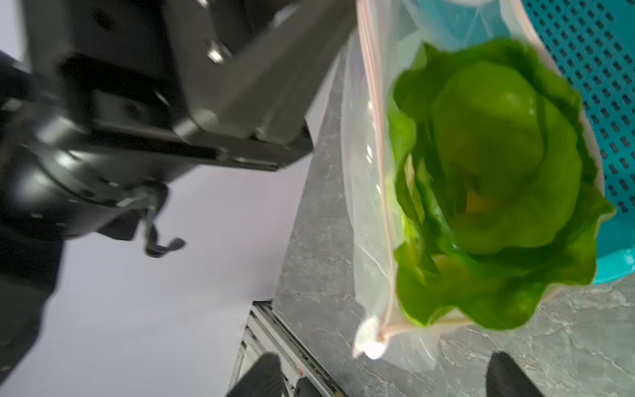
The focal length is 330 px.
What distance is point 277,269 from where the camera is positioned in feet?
2.416

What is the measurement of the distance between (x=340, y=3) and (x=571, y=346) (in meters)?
0.312

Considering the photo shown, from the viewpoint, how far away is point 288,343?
0.598 metres

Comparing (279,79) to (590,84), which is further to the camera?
(590,84)

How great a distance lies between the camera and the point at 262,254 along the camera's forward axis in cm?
71.0

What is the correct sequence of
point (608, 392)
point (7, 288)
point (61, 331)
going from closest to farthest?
point (7, 288) → point (608, 392) → point (61, 331)

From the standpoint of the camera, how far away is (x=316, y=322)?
54.8 centimetres

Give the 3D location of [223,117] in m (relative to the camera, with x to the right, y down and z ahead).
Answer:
(-0.029, -0.025, 0.117)

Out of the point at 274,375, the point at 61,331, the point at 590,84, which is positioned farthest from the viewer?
the point at 61,331

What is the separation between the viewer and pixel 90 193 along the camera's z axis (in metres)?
0.153

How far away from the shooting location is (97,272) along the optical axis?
1.925 ft

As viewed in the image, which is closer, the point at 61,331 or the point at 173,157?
the point at 173,157

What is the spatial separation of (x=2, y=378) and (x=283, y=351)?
474 mm

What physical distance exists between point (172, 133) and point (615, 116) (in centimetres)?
33.3

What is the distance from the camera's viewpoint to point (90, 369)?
24.30 inches

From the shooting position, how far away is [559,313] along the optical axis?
0.265 meters

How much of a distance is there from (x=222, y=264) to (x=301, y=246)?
15.9cm

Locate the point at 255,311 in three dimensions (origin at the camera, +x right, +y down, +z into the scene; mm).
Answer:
(-114, 209, 710)

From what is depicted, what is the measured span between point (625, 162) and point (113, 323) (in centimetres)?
72.2

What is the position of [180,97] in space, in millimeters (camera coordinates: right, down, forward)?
(-44, -32, 122)

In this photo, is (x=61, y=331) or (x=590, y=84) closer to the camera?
(x=590, y=84)

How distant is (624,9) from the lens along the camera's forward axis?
0.248m

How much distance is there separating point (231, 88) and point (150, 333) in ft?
2.099
